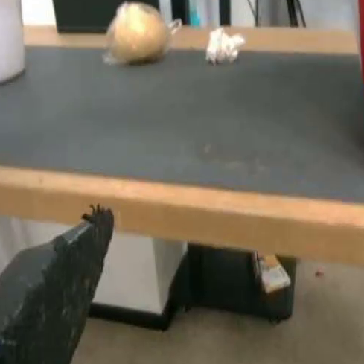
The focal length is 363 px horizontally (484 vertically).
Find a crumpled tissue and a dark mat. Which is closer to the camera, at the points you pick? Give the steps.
Crumpled tissue: pixel (224, 45), depth: about 53.4 cm
Dark mat: pixel (175, 125), depth: about 35.5 cm
Depths: 35.5 < 53.4
Closer: dark mat
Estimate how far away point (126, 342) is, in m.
1.271
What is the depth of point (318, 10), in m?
2.914
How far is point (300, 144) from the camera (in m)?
0.310
